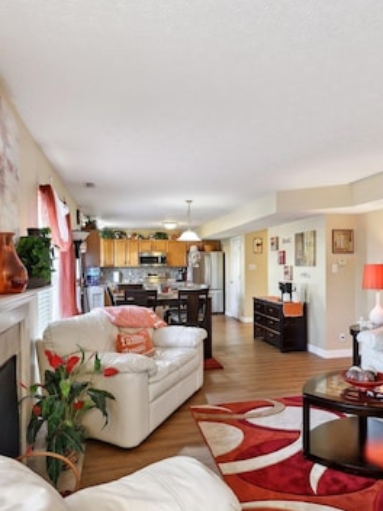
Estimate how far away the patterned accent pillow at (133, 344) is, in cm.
395.3
